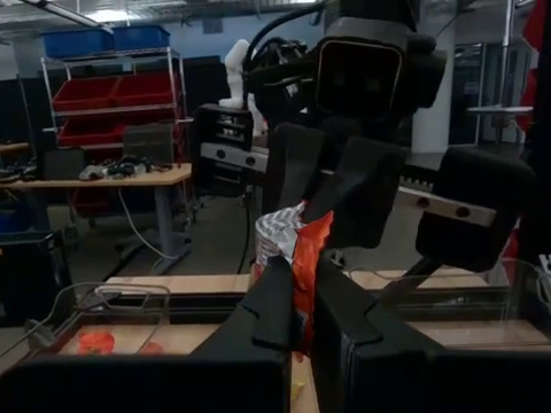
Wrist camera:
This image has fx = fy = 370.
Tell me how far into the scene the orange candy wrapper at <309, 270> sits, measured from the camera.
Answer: about 91 millimetres
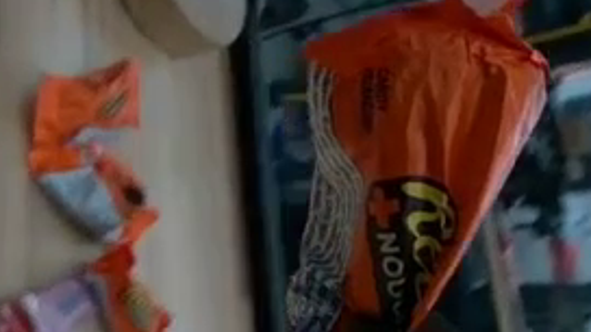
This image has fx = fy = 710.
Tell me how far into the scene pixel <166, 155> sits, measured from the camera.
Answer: about 433 millimetres
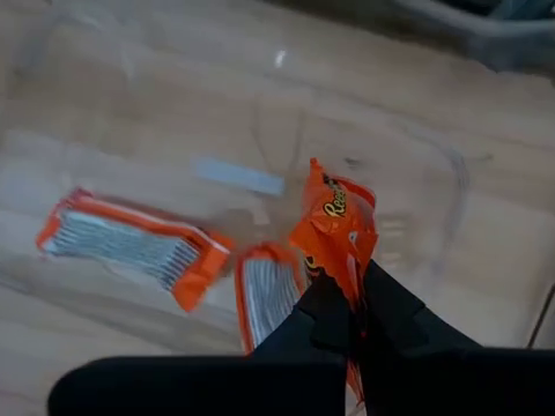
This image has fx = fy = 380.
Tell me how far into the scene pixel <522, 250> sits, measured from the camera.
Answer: about 175 millimetres
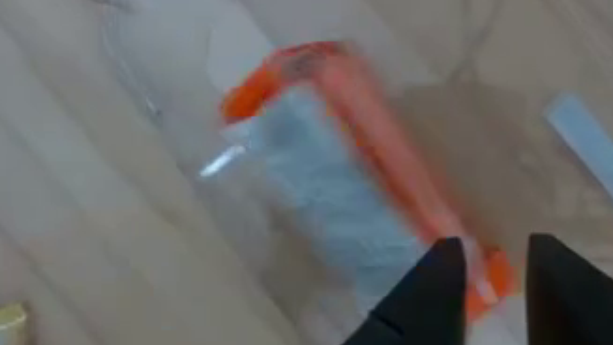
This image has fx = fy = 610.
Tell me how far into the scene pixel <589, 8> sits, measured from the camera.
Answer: about 144 millimetres
